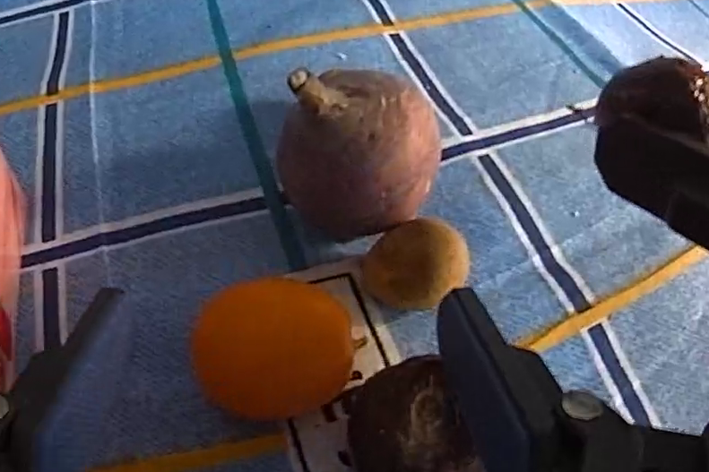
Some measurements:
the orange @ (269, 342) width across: 37 millimeters.
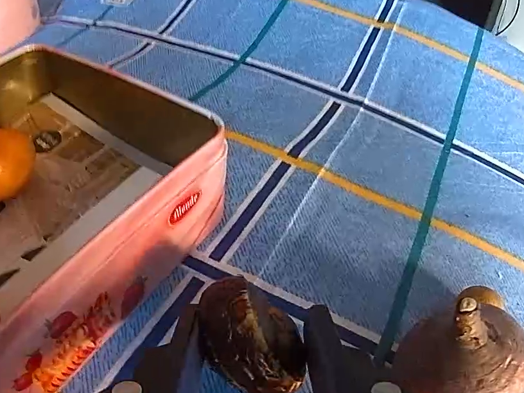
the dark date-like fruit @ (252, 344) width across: 24 millimeters.
